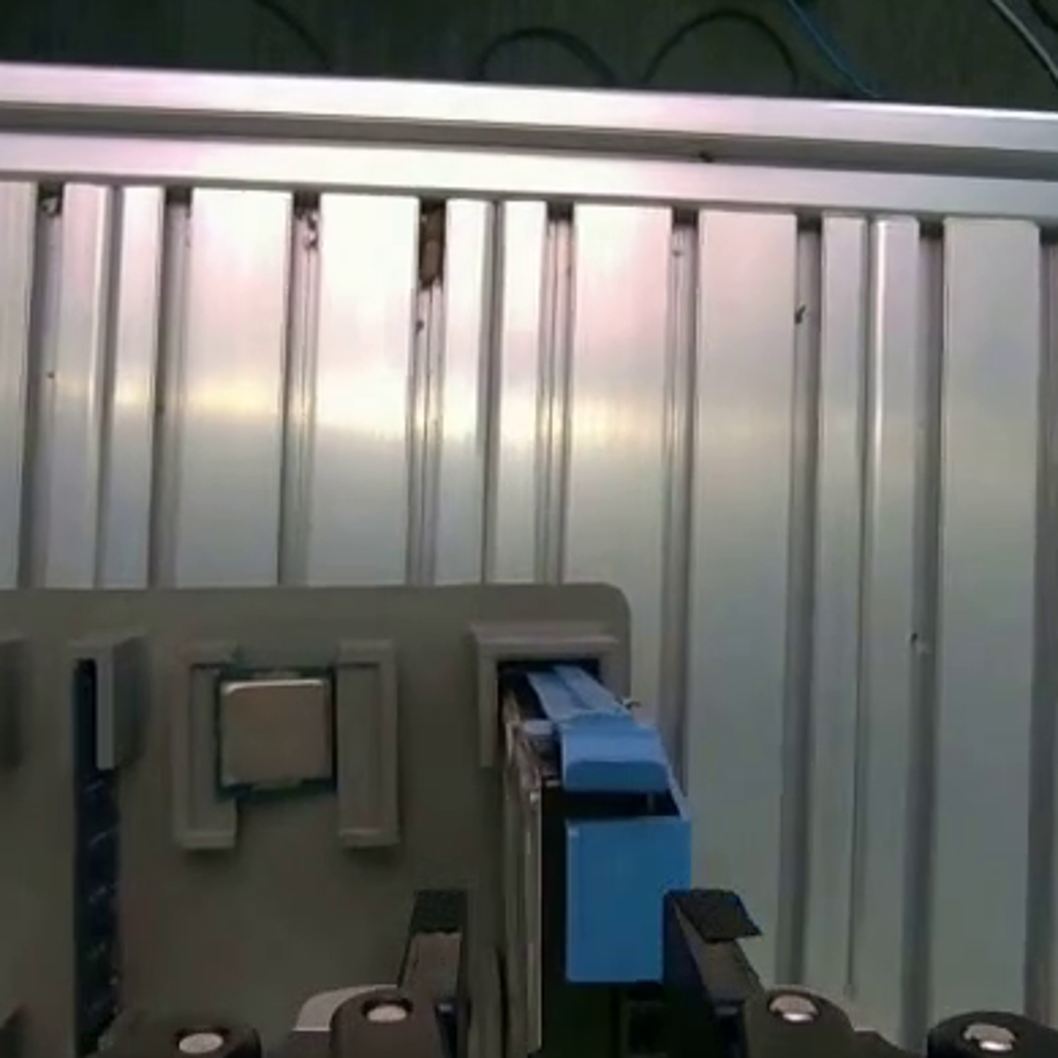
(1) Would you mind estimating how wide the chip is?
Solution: 3.2cm
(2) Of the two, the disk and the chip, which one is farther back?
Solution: The chip
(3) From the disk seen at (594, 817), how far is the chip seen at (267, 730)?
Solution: 16.1cm
